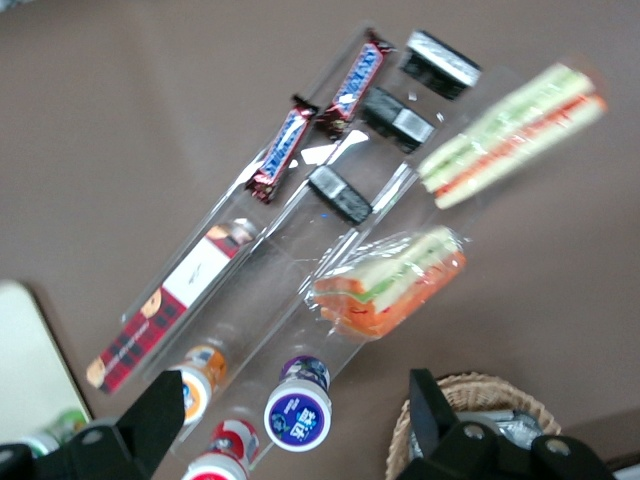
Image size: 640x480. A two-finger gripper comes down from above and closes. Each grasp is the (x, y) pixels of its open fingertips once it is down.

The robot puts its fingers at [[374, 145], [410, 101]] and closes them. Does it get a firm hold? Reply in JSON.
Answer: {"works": true}

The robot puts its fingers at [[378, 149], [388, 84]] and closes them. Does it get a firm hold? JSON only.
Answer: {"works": true}

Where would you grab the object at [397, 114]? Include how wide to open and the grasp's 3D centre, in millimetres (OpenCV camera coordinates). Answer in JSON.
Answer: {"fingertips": [[365, 142], [424, 107]], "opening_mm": 73, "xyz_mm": [75, -124, 412]}

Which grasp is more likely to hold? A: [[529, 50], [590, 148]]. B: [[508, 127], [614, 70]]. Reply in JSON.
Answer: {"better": "A", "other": "slips"}

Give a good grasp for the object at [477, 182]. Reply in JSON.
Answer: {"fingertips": [[525, 64], [566, 157]]}

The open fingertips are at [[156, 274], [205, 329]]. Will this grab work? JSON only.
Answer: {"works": true}

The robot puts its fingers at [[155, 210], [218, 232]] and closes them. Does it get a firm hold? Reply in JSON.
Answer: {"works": false, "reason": "finger_hits_object"}

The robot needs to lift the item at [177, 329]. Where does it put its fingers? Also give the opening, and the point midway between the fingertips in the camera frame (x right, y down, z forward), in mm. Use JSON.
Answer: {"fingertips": [[153, 290], [195, 328]], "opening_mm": 69, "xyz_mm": [-180, 83, 463]}

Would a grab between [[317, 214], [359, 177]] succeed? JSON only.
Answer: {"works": true}

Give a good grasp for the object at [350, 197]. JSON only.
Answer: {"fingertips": [[321, 215], [356, 179]]}

